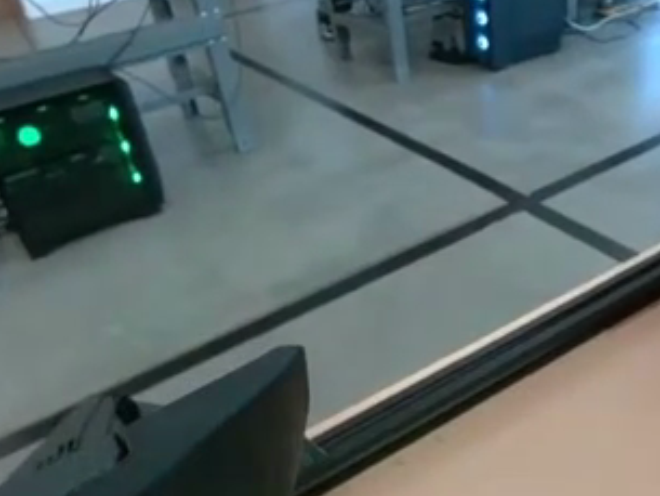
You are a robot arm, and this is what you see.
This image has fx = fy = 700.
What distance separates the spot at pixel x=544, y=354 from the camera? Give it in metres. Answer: The z-distance from the camera to the spot at pixel x=544, y=354 is 0.40 metres.
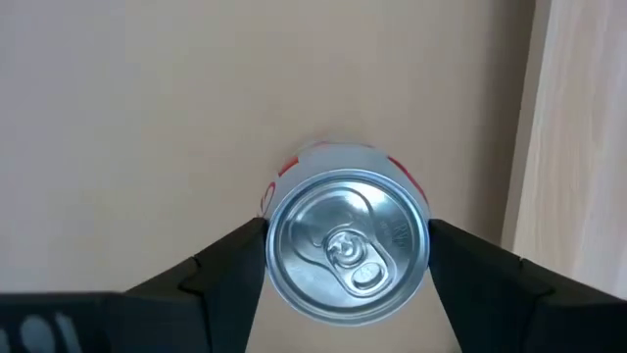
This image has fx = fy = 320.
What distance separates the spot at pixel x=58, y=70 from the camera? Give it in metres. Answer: The z-distance from the camera to the spot at pixel x=58, y=70 is 0.18 metres.
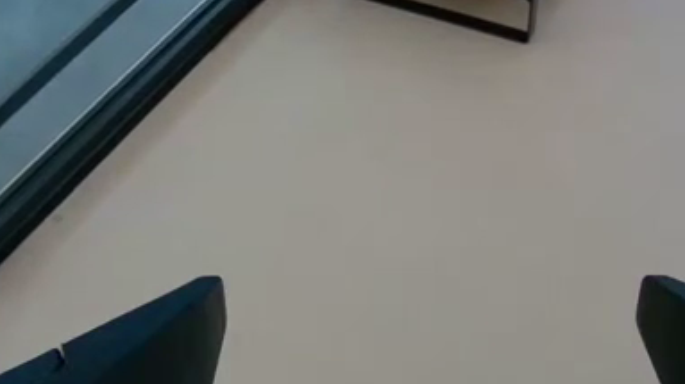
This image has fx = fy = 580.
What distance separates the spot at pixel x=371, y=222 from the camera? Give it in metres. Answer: The z-distance from the camera to the spot at pixel x=371, y=222 is 0.33 metres.
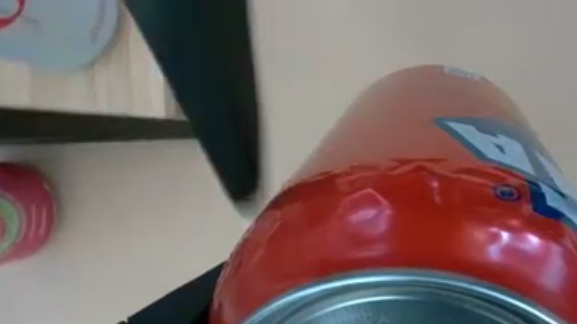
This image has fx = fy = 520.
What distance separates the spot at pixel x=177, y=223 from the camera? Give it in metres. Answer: The z-distance from the camera to the spot at pixel x=177, y=223 is 0.35 metres.
